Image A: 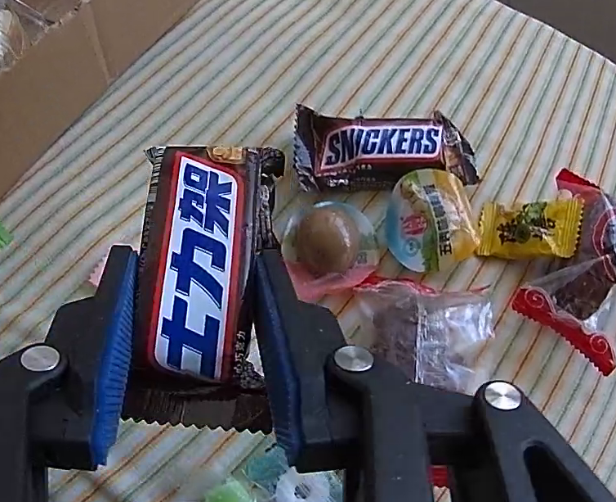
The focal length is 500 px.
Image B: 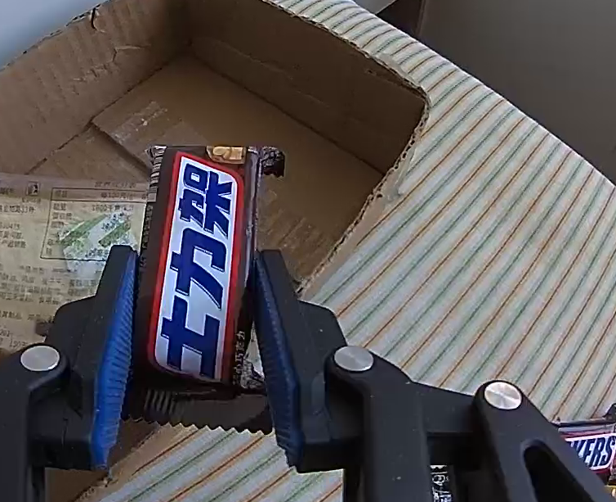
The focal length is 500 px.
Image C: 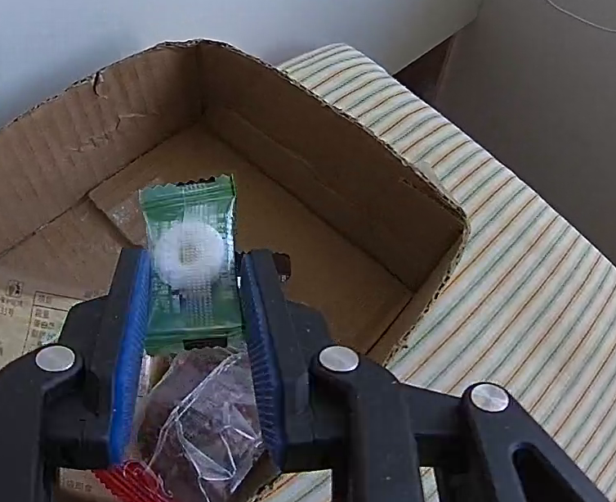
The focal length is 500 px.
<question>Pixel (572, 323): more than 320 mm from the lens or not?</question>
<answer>No</answer>
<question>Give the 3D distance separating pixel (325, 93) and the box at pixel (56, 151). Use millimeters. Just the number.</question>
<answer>166</answer>
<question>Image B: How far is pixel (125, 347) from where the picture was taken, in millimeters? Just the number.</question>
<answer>95</answer>
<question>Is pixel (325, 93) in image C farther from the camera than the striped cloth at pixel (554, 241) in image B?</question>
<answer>Yes</answer>
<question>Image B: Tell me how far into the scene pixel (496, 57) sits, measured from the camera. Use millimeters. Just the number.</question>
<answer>633</answer>
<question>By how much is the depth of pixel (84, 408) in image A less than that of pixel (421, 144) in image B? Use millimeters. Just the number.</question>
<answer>201</answer>
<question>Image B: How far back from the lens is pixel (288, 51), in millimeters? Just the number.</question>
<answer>242</answer>
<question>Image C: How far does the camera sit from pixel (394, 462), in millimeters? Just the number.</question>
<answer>65</answer>
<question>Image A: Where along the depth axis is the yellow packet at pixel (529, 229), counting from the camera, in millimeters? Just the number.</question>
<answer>196</answer>
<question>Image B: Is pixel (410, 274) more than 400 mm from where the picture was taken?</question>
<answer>No</answer>
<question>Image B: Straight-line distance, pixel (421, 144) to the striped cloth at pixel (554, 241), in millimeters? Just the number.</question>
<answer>93</answer>
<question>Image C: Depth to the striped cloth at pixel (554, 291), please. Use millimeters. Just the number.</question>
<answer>246</answer>
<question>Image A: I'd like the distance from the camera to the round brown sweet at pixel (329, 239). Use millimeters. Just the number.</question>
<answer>195</answer>
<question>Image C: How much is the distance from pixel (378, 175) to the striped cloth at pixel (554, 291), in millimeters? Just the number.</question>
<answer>122</answer>
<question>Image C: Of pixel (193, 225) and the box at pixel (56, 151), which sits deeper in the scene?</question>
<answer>box at pixel (56, 151)</answer>
